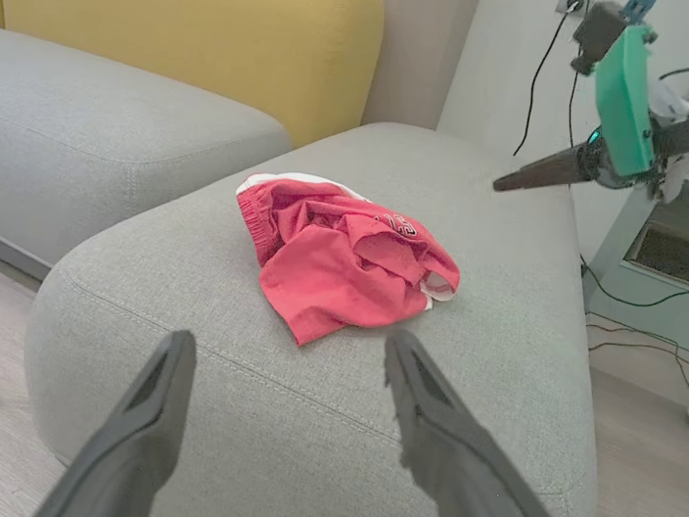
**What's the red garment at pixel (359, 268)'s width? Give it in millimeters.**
148 mm.

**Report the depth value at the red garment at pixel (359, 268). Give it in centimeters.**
41.2 cm.

